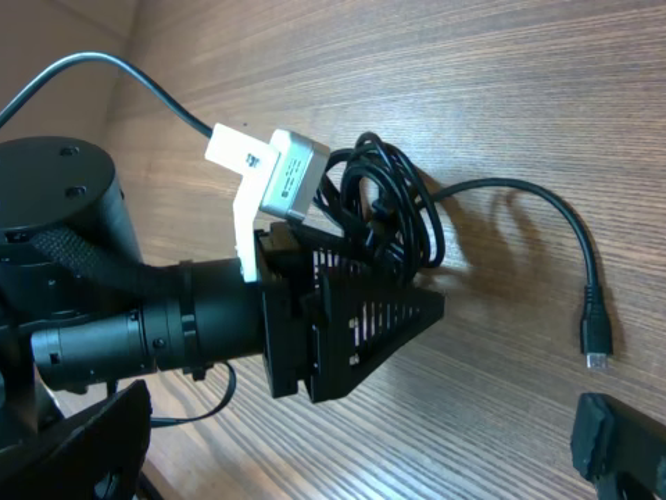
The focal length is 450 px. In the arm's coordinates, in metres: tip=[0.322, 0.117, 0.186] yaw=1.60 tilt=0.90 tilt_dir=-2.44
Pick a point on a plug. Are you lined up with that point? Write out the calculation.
Plug: at (597, 342)
Where the gripper would land if lowered straight down: (593, 379)
Offset right in the picture: about 0.006 m
Offset up in the picture: about 0.020 m
Picture right, in the arm's axes = (cos(yaw), sin(yaw)) = (cos(1.60), sin(1.60)) = (-0.029, 1.000)
Picture up, in the arm's axes = (-sin(yaw), cos(yaw)) = (-1.000, -0.029)
Move = offset right * picture right + offset up * picture up = 0.006 * (-0.029, 1.000) + 0.020 * (-1.000, -0.029) = (-0.020, 0.005) m
Target = tip + move = (0.322, 0.117) + (-0.020, 0.005) = (0.302, 0.122) m
Distance to move = sqrt((-0.020)^2 + 0.005^2) = 0.021 m
Lined up (within 0.02 m)? 0.021 >= 0.02, so no
